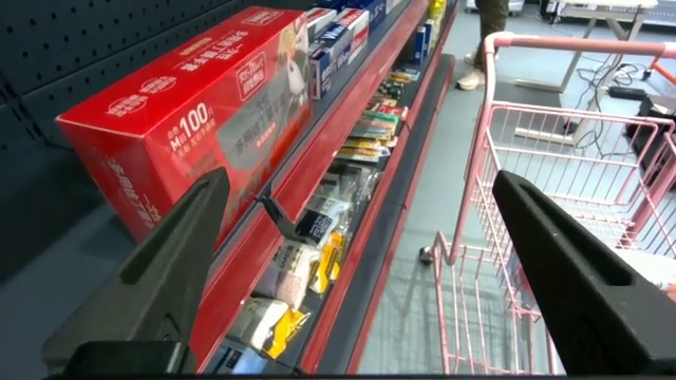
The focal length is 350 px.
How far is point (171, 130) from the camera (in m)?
0.206
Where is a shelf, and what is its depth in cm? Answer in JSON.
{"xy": [316, 148], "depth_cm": 39.0}
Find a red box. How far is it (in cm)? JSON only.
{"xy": [190, 116], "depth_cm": 21.8}
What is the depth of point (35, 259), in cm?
29.4
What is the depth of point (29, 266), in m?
0.288
